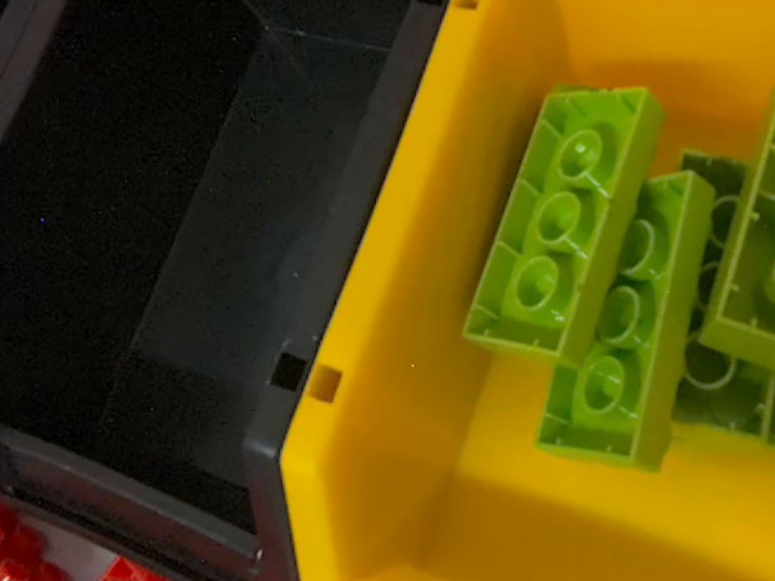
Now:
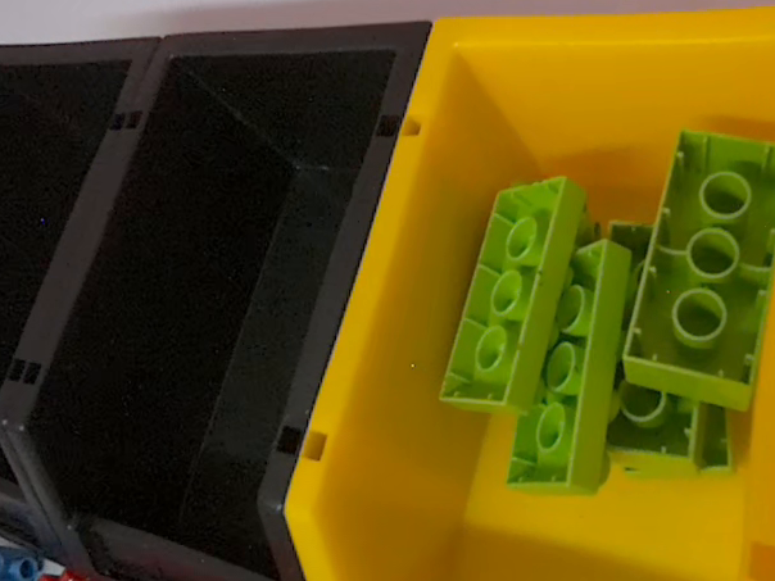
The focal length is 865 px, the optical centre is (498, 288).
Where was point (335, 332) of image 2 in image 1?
[350, 242]
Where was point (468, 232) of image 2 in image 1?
[512, 138]
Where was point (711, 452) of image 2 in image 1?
[774, 428]
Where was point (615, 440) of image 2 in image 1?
[679, 409]
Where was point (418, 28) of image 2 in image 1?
out of view
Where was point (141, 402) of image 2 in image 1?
[62, 288]
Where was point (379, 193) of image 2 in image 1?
[412, 75]
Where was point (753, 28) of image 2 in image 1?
out of view
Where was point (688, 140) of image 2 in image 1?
out of view
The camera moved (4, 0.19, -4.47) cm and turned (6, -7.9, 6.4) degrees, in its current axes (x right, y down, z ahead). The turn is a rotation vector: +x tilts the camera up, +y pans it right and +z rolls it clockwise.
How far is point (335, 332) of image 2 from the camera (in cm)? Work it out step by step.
Same point in image 1: (350, 242)
Lens distortion: small
Corrected for the turn = (350, 242) rotated by (-6, 7.9, -6.4) degrees = (471, 343)
Shift in x = 471 − 335 = 136 px
Pixels from centre = 471 − 498 = -27 px
Depth = (focal length × move right − pixels from centre × move ahead) / shift = (865 × 4 − (-27) × (-4.47)) / 136 = (3460 − 120.69) / 136 = 3339.31 / 136 = 24.6 cm
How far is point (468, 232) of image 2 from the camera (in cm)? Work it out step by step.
Same point in image 1: (512, 138)
Lens distortion: small, but non-square pixels can throw off triangulation
Depth by eye ≈ 27.2 cm
